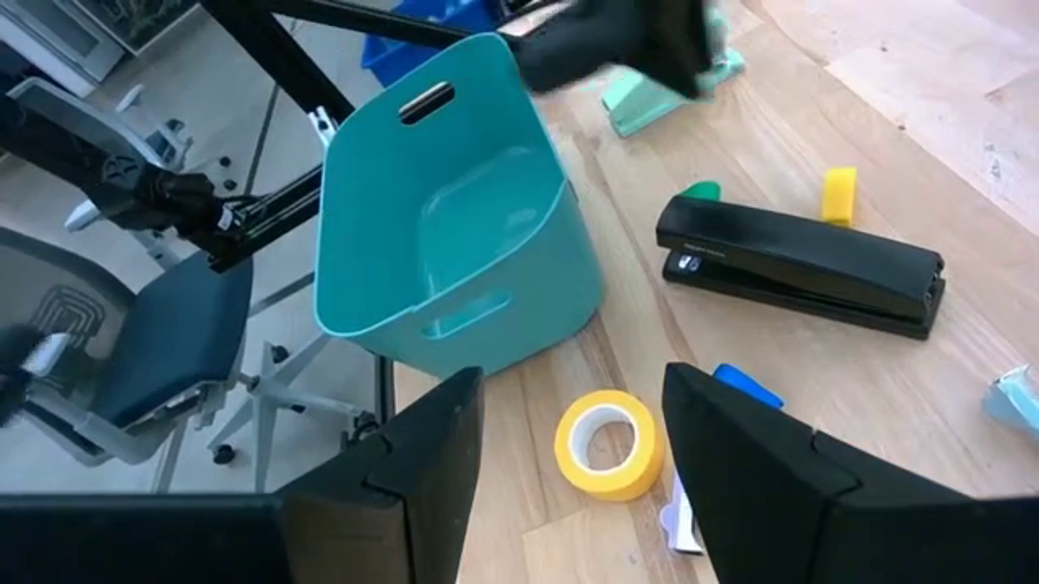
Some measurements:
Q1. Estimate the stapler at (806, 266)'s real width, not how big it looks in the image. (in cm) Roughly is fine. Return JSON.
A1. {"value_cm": 6}

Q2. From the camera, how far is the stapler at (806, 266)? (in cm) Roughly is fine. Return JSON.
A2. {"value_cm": 29}

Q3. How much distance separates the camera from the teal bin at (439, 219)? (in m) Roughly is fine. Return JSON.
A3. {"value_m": 0.54}

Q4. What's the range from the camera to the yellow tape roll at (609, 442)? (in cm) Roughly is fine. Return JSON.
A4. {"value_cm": 33}

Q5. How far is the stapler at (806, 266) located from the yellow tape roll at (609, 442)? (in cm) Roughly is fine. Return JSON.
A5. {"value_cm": 15}

